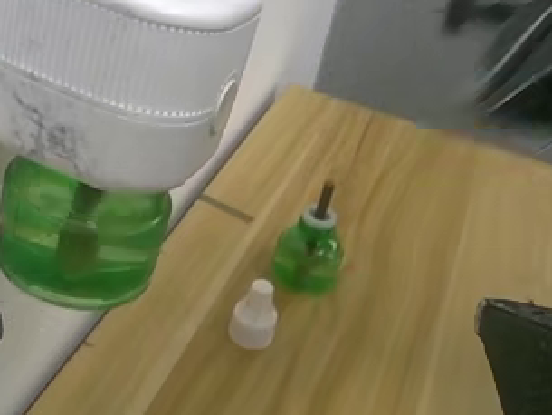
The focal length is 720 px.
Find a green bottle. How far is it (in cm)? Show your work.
Location: (306, 260)
Endpoints: (281, 239), (339, 239)
Span in the image = 339 − 281 = 58 px
Real span ≈ 3.6 cm
Depth = focal length × real span / span in the image = 720 × 3.6 / 58 = 44.7 cm
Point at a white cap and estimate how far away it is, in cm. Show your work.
Location: (254, 318)
Endpoints: (247, 349), (264, 282)
Span in the image = √((264 − 247)² + (349 − 282)²) = 69 px
Real span ≈ 4.0 cm
Depth = focal length × real span / span in the image = 720 × 4.0 / 69 = 41.7 cm
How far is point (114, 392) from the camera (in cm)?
38.3
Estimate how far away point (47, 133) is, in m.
0.138
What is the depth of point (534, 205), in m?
0.534
